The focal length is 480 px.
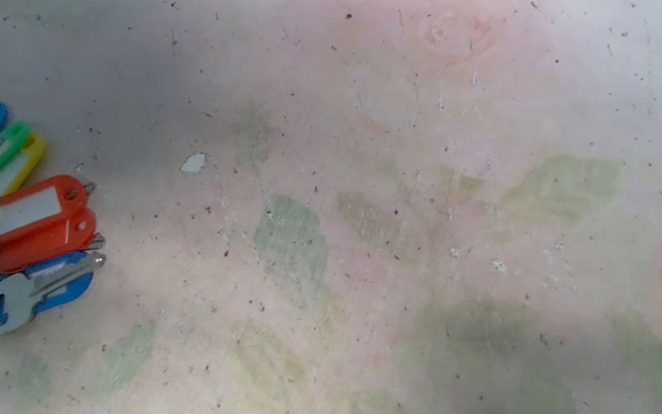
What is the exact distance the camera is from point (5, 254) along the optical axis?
22.5cm

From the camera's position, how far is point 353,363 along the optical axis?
18.7 cm

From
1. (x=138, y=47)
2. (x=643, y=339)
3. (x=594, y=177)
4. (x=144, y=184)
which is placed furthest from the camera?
(x=138, y=47)

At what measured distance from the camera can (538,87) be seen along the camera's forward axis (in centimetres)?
22.0

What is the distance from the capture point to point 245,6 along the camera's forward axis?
0.273 metres

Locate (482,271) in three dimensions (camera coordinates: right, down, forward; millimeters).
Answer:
(62, 25, 191)

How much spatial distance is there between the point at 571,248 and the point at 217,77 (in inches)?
7.34

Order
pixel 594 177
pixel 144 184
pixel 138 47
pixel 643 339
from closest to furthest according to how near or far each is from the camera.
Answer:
1. pixel 643 339
2. pixel 594 177
3. pixel 144 184
4. pixel 138 47

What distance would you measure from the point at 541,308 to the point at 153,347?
15.9cm

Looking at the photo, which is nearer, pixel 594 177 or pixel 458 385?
pixel 458 385

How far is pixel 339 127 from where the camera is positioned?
0.231 metres

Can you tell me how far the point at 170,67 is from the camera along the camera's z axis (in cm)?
26.5

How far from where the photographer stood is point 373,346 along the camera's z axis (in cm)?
18.8

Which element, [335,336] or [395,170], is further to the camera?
[395,170]

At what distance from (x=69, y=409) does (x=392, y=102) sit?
0.187 m

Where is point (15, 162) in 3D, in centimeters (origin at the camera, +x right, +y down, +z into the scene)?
(-15.2, -2.0, 24.6)

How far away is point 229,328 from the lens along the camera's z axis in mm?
202

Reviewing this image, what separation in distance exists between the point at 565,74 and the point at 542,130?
0.031 meters

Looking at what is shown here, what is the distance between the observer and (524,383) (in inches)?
6.79

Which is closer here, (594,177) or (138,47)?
(594,177)

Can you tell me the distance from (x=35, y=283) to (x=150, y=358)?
2.61 inches

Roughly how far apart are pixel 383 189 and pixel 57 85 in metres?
0.189

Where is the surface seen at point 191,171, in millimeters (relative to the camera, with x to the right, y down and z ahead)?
(-65, -15, 236)
